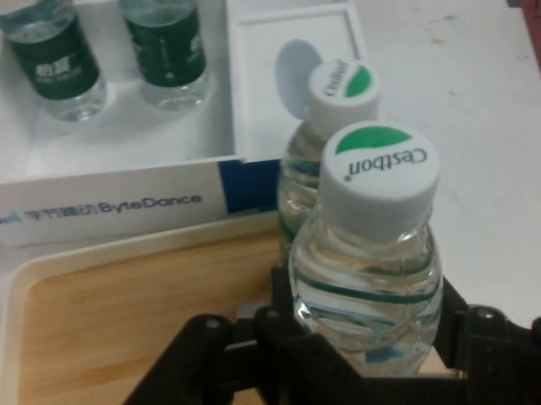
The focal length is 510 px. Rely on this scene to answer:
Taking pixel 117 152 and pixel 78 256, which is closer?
pixel 78 256

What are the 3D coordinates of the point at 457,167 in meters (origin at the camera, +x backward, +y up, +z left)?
(-0.427, 0.029, -0.155)

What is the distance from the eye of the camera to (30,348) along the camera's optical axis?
0.36m

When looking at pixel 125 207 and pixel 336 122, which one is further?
pixel 125 207

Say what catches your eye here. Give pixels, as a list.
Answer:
- held bottle (373, 252)

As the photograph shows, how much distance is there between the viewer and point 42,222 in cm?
38.3

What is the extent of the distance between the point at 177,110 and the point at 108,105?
7.1 centimetres

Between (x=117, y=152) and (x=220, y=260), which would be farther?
(x=117, y=152)

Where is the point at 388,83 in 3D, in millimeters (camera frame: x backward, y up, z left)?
(-485, 113, -111)

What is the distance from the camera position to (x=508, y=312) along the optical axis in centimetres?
35.5

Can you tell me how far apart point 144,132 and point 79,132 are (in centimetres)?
6.0

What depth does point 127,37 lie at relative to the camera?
0.48m

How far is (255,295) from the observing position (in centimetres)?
37.0

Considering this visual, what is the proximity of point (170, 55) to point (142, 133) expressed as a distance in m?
0.08

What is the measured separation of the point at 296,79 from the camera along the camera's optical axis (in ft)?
1.29

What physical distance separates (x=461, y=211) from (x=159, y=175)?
234 millimetres

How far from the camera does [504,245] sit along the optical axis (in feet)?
1.26

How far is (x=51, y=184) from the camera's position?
349mm
